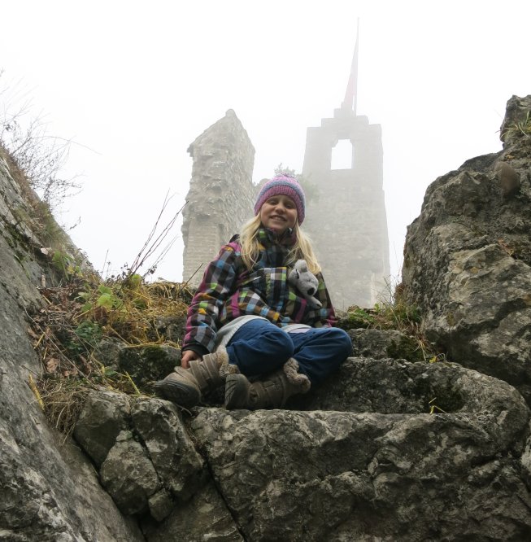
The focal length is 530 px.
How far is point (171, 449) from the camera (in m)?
1.90
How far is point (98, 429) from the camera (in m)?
1.92
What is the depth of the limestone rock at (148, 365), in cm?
254.1
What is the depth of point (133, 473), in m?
1.83
